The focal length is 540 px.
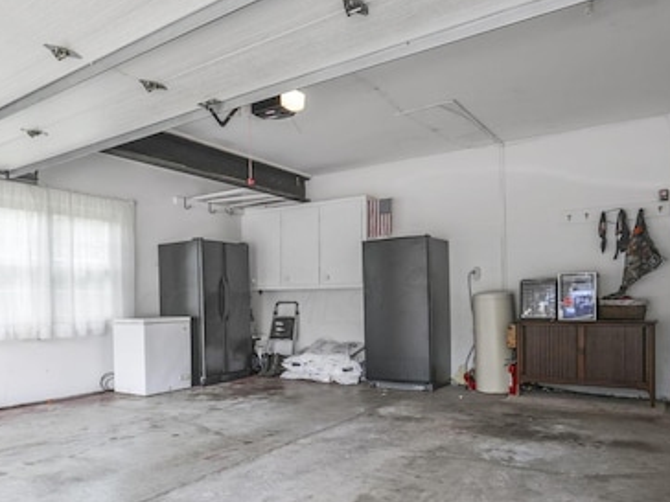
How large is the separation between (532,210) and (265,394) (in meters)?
3.82

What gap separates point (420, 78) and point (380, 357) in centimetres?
345

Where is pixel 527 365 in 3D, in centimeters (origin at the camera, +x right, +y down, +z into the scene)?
(207, 128, 623)

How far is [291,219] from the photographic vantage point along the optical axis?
802 centimetres

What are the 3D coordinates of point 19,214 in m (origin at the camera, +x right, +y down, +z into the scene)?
(-3.38, -0.40, 5.40)

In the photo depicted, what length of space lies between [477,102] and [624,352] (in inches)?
113

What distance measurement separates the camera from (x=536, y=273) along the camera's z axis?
22.2 feet

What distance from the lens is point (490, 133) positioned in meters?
6.65

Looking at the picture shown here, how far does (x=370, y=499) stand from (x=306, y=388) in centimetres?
370

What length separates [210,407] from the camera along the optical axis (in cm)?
533

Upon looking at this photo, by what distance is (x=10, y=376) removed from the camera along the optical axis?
519 centimetres

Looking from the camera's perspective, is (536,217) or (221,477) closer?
(221,477)

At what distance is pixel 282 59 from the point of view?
10.8ft

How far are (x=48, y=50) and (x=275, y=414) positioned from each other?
142 inches

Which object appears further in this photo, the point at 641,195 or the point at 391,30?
the point at 641,195

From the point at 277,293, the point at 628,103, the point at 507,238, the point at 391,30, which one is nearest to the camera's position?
the point at 391,30

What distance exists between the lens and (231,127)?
18.7 feet

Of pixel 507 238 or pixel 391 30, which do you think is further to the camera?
pixel 507 238

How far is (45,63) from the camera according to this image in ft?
9.88

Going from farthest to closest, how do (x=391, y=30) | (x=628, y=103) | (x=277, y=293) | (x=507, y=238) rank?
(x=277, y=293)
(x=507, y=238)
(x=628, y=103)
(x=391, y=30)

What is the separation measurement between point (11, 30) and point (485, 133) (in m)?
5.16

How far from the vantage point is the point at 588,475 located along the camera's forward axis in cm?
351

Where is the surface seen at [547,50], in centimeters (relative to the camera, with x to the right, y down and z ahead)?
(153, -146, 448)
